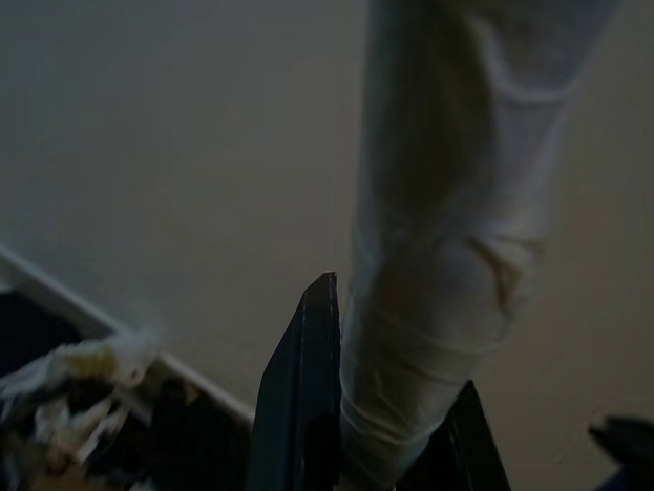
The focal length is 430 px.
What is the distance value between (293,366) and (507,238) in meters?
0.044

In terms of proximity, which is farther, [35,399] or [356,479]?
[35,399]

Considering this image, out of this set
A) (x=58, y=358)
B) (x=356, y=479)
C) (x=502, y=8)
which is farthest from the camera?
(x=58, y=358)

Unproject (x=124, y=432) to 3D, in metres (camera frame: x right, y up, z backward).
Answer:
(-0.377, -0.348, -0.788)

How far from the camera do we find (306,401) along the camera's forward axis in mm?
68

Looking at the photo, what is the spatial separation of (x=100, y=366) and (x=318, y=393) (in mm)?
856

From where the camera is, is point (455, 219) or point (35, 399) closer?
point (455, 219)

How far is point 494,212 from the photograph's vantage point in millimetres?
48

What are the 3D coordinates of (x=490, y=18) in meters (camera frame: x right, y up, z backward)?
(0.016, 0.022, -0.041)

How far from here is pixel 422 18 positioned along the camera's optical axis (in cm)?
4.4

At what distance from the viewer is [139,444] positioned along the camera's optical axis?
2.563ft

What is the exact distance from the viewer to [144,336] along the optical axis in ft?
2.995

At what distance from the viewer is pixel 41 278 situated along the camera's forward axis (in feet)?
3.244

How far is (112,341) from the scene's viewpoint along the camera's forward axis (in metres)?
0.849

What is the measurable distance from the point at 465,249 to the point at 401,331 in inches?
0.55

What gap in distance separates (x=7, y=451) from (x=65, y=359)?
16.3cm

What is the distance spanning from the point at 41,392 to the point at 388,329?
36.76 inches

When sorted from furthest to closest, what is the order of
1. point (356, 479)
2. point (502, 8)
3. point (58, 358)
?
point (58, 358)
point (356, 479)
point (502, 8)

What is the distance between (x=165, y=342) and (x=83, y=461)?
0.258 metres

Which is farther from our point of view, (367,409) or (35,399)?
(35,399)

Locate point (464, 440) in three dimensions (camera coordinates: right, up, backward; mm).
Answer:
(20, -29, -63)

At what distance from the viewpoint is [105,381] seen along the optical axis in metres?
0.800

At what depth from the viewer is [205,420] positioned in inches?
32.75
